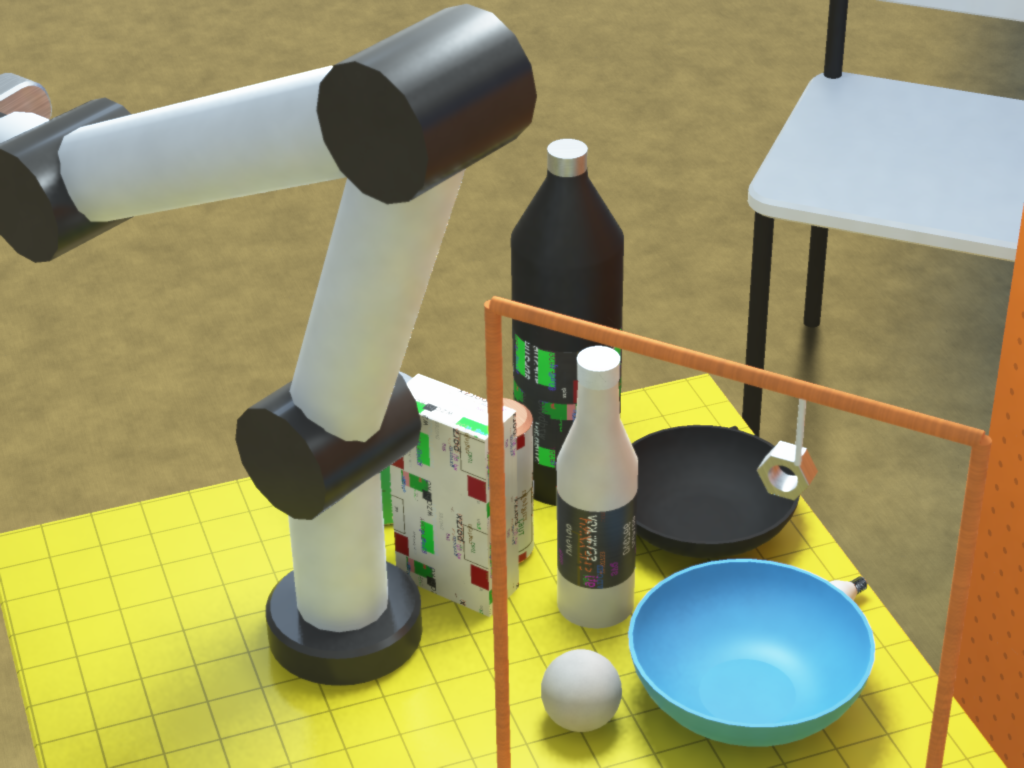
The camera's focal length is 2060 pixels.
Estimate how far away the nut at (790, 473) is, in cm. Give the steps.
Actual size ≈ 2.7 cm
Opposite edges: (769, 453), (805, 488)
Size in pixels = sqrt((805 - 769)^2 + (488 - 453)^2) = 50 px
Depth = focal length * actual size / size in pixels = 2060 * 2.7 / 50 = 111.2 cm
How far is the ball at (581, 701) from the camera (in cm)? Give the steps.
Actual size ≈ 5.7 cm
Opposite edges: (581, 650), (581, 731)
Size in pixels = 731 - 650 = 81 px
Depth = focal length * actual size / size in pixels = 2060 * 5.7 / 81 = 145.0 cm
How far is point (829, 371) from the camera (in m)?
3.319
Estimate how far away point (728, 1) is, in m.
4.440
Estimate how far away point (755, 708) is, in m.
1.497
